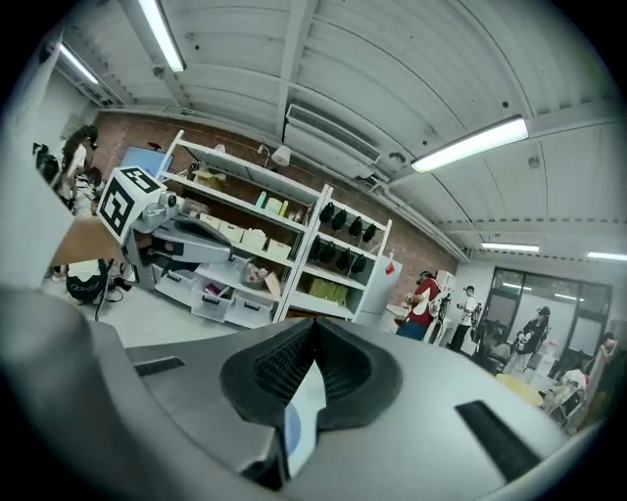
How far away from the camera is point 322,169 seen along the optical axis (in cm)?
229.6

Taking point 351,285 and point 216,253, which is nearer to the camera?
point 216,253

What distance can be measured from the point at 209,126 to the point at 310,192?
2279mm

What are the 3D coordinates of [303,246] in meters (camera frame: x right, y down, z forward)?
(-0.124, 0.012, 1.664)

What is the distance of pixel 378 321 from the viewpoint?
210.2 cm

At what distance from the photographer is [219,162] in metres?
1.625

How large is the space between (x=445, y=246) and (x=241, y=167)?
15.490 feet

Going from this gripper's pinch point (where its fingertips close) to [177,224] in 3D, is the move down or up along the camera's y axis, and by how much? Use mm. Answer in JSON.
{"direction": "up", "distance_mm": 82}

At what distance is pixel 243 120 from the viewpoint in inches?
78.33

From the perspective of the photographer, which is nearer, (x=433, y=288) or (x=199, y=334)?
(x=199, y=334)

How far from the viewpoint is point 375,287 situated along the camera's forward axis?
6.640ft

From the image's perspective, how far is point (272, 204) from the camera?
175.2cm

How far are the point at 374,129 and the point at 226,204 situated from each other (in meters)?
2.278

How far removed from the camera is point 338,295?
2.098 metres

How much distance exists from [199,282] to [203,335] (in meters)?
0.595

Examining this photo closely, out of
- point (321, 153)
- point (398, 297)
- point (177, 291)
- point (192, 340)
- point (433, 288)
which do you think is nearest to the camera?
point (192, 340)

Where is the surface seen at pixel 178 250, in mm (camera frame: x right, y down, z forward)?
(-171, 6, 149)

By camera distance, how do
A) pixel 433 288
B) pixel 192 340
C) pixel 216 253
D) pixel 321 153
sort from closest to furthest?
pixel 216 253
pixel 192 340
pixel 433 288
pixel 321 153

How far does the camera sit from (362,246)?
255.9 centimetres

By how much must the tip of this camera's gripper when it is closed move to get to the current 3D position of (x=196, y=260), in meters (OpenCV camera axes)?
(-0.148, -0.032, 0.059)

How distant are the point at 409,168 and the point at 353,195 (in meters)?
1.026

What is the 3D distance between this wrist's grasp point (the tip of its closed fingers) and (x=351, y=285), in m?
1.891

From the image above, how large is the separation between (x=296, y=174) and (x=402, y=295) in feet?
10.766

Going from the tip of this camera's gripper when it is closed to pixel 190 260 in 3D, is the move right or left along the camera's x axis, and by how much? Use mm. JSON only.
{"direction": "left", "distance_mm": 154}

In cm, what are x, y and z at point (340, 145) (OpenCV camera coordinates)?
(34.5, -131.7, 173.6)

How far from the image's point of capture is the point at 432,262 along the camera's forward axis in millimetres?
3236

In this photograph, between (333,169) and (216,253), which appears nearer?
(216,253)
